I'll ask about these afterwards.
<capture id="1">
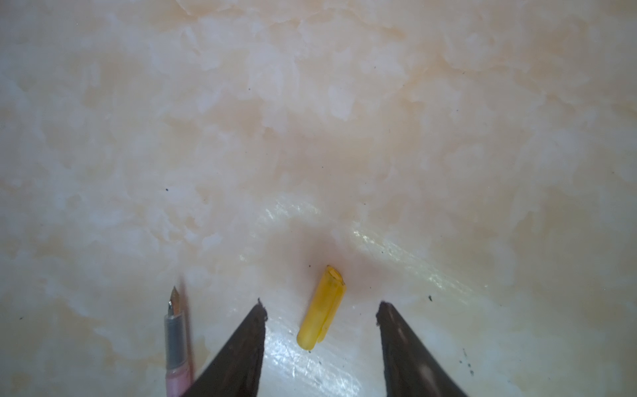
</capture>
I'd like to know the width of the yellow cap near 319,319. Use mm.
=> 16 millimetres, roughly.
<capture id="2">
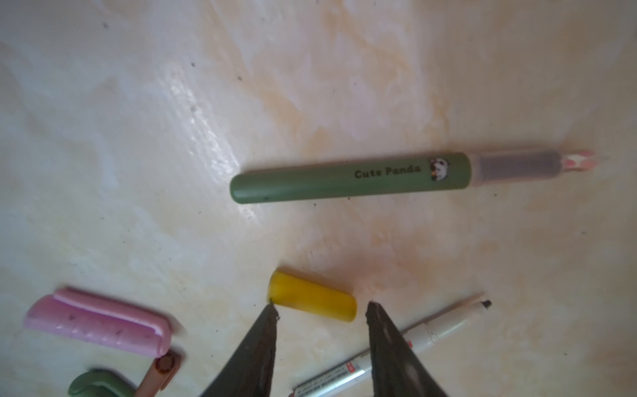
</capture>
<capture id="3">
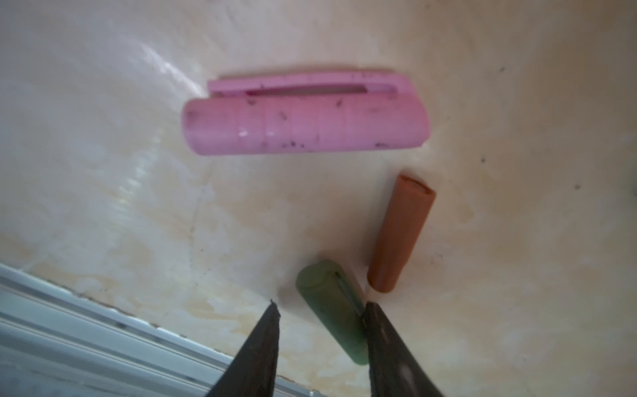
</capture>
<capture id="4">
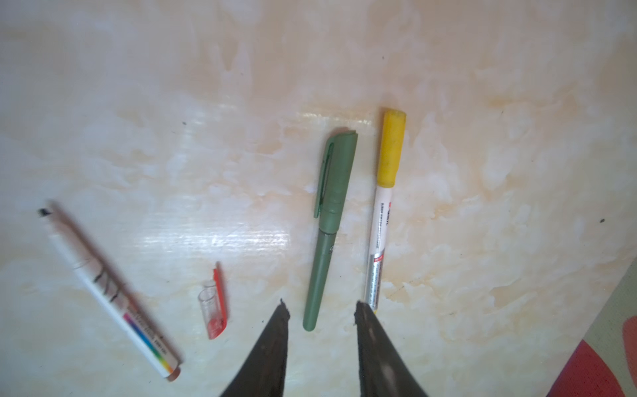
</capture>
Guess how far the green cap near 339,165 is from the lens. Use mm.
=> The green cap near 339,165 sits about 125 millimetres away.
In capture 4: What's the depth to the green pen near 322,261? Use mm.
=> 146 millimetres from the camera.
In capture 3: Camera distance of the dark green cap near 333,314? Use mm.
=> About 84 millimetres from the camera.
